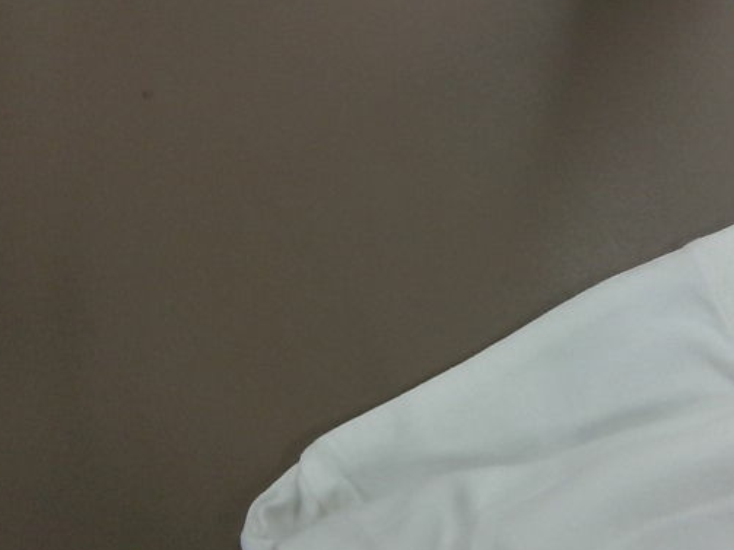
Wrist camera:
Compute the depth of the point at x=701, y=464 in camera coordinates.
Answer:
21.5 cm
Can you tell how far the point at x=34, y=311 is from the camera?
Answer:
25.3 cm
Depth reading at the point at x=270, y=238?
Answer:
26.4 cm
What's the depth to the point at x=585, y=15?
Answer:
31.1 cm
